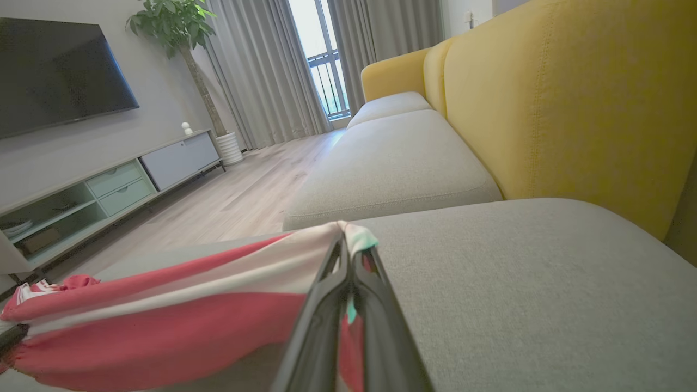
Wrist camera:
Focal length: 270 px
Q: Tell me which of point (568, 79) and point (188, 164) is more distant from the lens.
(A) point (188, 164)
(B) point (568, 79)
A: A
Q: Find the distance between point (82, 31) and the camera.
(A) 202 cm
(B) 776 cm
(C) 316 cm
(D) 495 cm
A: A
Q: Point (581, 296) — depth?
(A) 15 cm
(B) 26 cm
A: B
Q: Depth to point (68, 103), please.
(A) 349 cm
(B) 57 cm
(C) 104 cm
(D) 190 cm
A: D
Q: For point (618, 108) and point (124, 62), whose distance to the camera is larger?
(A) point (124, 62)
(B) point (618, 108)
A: A
